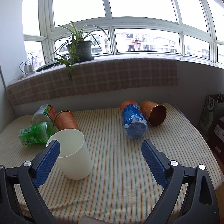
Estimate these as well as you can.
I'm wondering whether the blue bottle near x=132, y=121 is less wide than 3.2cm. Nope
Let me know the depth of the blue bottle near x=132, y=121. Approximately 27cm.
